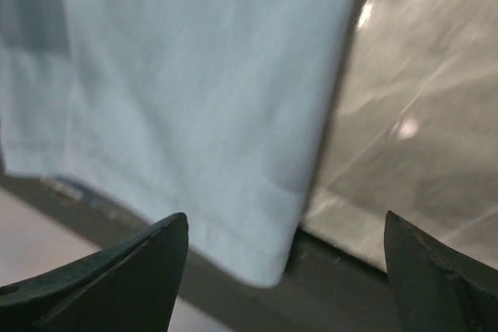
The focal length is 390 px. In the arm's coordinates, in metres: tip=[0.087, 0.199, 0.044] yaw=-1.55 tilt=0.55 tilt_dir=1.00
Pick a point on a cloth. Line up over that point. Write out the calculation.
Cloth: pixel (160, 73)
Going straight down, the gripper lands at: (322, 178)
Error right in the picture ≈ -0.087 m
Error up in the picture ≈ 0.036 m
Picture right, in the arm's axes = (cos(yaw), sin(yaw)) = (cos(-1.55), sin(-1.55)) = (0.021, -1.000)
Picture up, in the arm's axes = (-sin(yaw), cos(yaw)) = (1.000, 0.021)
Move = error right × picture right + error up × picture up = -0.087 × (0.021, -1.000) + 0.036 × (1.000, 0.021) = (0.034, 0.088) m
New position = tip + move = (0.087, 0.199) + (0.034, 0.088) = (0.121, 0.287) m
Distance to move = √(0.034² + 0.088²) = 0.094 m
Lined up to begin with (within 0.02 m)? 0.094 ≥ 0.02, so no
